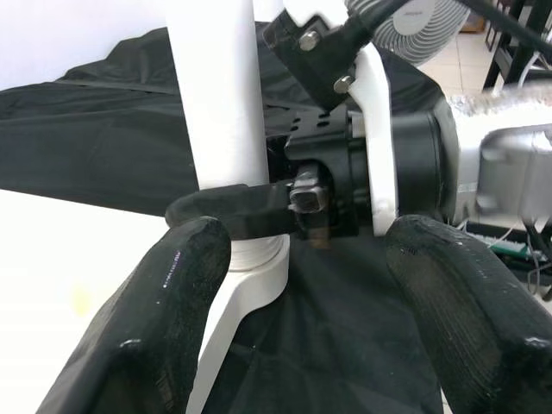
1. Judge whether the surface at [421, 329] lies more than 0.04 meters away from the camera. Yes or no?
Yes
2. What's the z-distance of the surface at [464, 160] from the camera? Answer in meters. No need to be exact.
Roughly 0.12 meters
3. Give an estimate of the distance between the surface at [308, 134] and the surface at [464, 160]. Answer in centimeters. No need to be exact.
Roughly 6 centimeters
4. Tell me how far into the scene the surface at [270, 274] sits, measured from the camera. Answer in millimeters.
Roughly 201 millimeters
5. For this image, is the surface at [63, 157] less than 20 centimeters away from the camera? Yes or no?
No
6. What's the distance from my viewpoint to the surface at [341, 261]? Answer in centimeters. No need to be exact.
Roughly 23 centimeters
